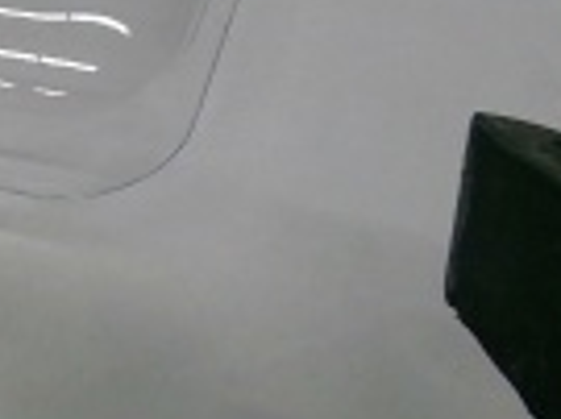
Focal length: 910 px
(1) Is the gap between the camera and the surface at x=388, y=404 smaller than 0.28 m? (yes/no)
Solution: yes
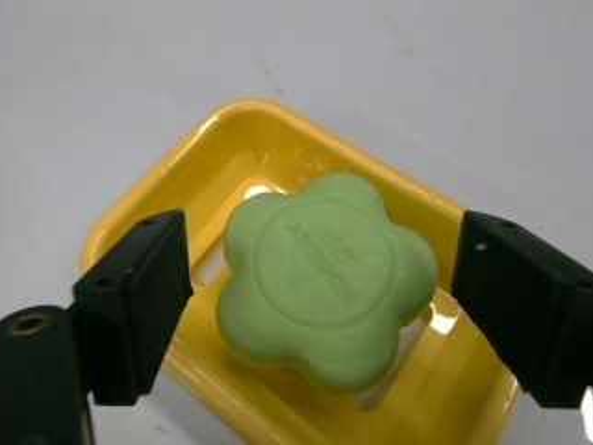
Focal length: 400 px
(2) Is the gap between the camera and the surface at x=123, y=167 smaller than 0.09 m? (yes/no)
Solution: no
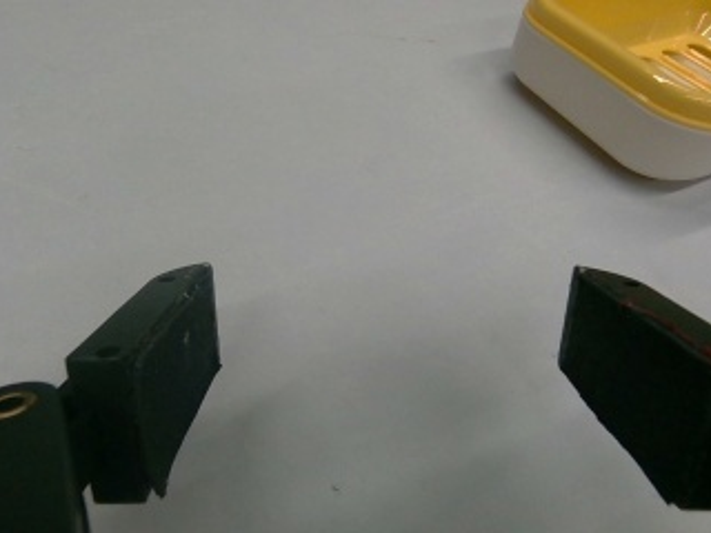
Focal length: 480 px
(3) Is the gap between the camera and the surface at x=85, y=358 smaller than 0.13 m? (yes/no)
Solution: yes
